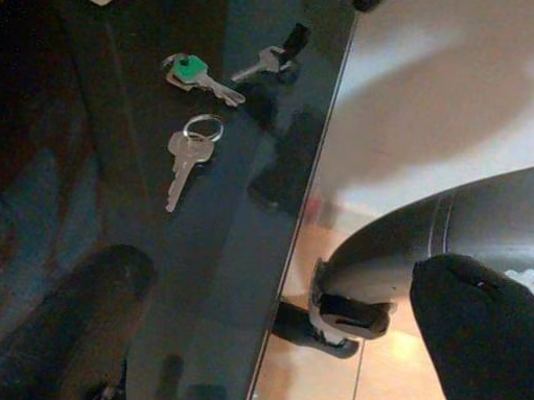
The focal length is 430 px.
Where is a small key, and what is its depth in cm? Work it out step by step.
Pixel: (189, 69)
Edges: (175, 59), (236, 105)
Size in the image = √((236 − 175)² + (105 − 59)²) = 76 px
Real size ≈ 5.1 cm
Depth = focal length × real size / size in the image = 430 × 5.1 / 76 = 28.9 cm
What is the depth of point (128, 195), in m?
0.250
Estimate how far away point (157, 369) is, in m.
0.222
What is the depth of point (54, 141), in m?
0.258
